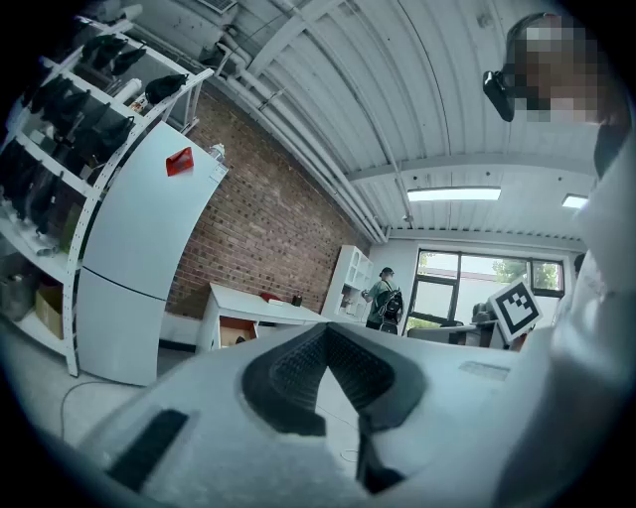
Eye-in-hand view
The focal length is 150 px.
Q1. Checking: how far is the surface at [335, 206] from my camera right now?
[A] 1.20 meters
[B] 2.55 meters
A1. [B]

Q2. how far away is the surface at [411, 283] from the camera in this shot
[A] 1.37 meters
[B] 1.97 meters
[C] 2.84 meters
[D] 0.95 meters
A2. [C]

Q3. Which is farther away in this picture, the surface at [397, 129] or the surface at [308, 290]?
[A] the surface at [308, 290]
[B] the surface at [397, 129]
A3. [A]

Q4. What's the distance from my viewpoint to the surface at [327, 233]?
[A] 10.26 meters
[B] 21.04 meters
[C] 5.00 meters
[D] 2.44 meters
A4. [D]

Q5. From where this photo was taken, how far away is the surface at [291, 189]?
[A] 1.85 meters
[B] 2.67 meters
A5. [A]

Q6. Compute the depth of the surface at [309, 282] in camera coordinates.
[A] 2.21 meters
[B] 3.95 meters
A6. [A]

